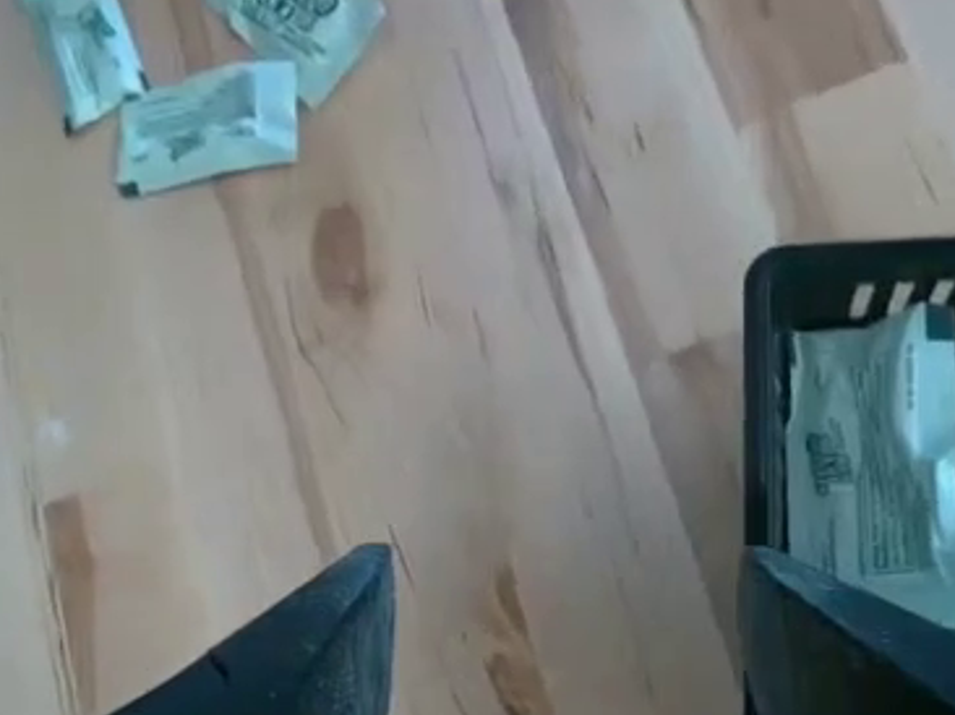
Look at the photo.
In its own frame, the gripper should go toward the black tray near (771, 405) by 39 millimeters right and 6 millimeters up.
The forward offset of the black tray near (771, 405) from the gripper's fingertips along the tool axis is 51 millimeters.
